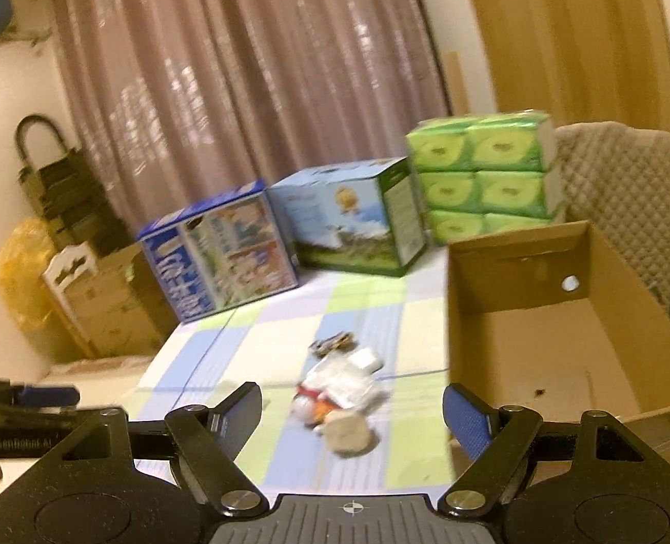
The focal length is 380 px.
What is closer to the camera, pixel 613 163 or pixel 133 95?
pixel 613 163

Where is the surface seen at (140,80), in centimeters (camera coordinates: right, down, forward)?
(-95.9, -95.4, 154.9)

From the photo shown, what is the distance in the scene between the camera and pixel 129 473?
57mm

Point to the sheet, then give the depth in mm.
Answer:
[271, 332], 682 mm

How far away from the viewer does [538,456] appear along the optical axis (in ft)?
0.252

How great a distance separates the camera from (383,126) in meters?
1.501

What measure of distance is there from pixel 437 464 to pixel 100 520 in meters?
0.377

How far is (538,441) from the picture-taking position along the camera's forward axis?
7.7cm

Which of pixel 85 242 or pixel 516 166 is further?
pixel 85 242

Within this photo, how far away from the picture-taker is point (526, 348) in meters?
0.451

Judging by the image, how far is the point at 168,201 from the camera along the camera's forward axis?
72.47 inches

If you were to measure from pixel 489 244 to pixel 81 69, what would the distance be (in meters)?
2.211

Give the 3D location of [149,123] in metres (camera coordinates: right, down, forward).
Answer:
(-0.920, -0.748, 1.647)

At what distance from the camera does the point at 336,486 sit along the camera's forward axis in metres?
0.365

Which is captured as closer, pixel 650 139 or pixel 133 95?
pixel 650 139

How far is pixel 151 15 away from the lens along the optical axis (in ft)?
4.564

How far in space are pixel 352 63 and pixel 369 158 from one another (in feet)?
1.379

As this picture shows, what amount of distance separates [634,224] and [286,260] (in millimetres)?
786
